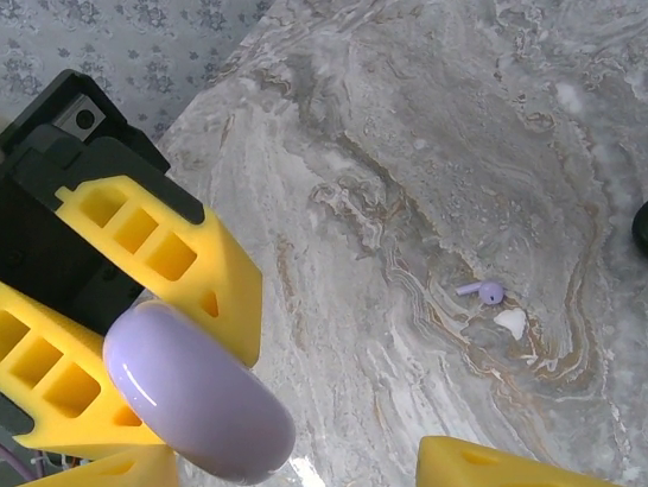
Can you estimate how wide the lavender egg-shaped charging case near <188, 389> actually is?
21 millimetres
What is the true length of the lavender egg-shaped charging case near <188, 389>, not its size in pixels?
47 millimetres
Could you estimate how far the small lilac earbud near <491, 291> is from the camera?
314 millimetres
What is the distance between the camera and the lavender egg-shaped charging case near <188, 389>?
90 millimetres
